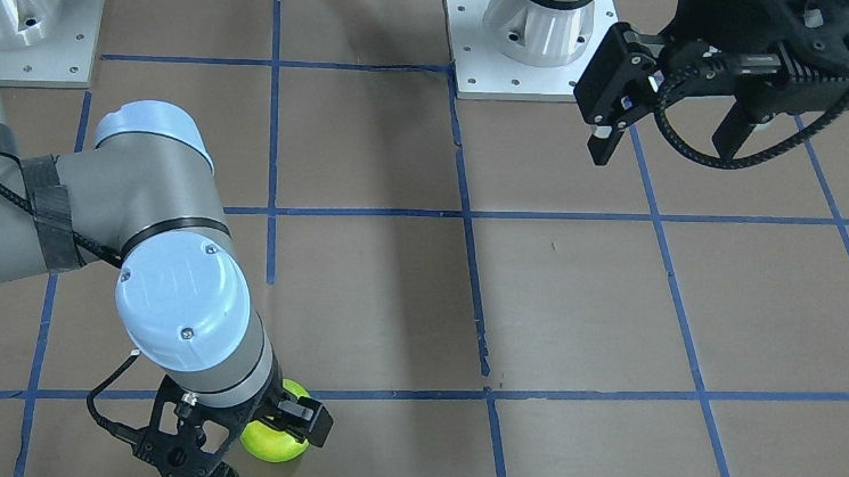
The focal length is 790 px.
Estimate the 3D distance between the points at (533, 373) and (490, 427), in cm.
8.3
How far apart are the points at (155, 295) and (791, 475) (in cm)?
72.2
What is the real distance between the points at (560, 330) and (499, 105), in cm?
34.2
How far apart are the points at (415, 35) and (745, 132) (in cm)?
67.5
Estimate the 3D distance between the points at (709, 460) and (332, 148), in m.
0.570
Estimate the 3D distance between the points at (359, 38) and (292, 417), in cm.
64.9
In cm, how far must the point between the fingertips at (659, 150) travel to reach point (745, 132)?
5.4
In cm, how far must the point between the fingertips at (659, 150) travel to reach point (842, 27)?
17.9
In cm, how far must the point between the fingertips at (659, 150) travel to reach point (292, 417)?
35.0
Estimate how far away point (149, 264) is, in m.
0.476
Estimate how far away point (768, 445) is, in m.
0.855
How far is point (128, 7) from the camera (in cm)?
114.0
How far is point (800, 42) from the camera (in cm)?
37.5
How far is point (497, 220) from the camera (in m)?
0.984
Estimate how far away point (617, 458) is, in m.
0.835
